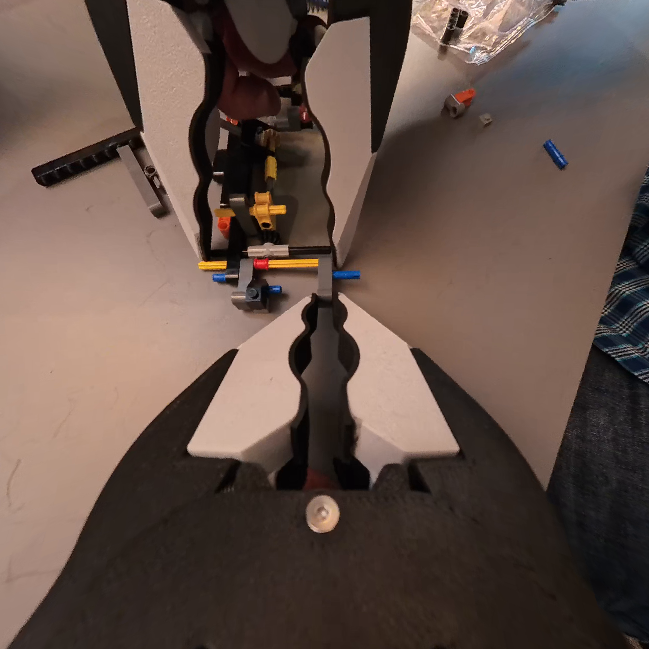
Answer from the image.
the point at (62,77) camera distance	19.5 centimetres
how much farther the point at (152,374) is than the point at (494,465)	8.5 centimetres
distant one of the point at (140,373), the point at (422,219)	The point at (422,219)
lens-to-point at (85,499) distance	12.8 centimetres
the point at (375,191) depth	18.8 centimetres
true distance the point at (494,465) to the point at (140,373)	16.0 centimetres
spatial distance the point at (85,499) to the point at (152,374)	6.2 centimetres
